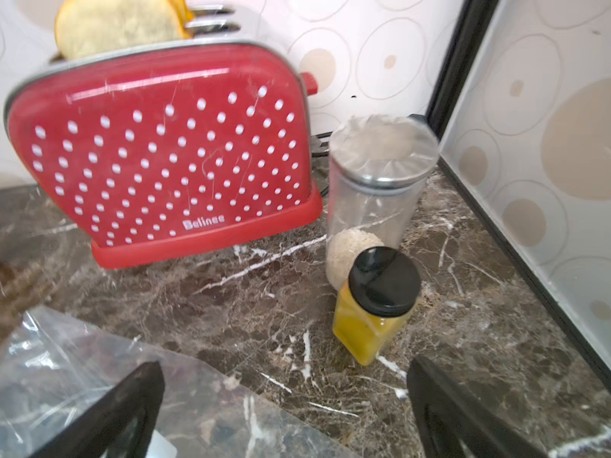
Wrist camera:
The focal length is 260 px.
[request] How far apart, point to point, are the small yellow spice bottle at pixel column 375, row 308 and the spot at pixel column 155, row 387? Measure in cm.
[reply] Roughly 12.2 cm in a straight line.
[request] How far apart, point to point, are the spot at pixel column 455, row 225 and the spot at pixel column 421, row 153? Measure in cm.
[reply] Roughly 20.0 cm in a straight line.
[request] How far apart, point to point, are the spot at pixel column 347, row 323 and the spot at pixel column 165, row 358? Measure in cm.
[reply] Roughly 17.1 cm in a straight line.
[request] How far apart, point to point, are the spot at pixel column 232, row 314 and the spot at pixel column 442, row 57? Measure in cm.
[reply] Roughly 45.9 cm in a straight line.
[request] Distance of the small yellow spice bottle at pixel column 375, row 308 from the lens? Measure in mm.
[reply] It's 162 mm away.
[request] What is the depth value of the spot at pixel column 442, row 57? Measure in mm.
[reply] Looks like 409 mm.
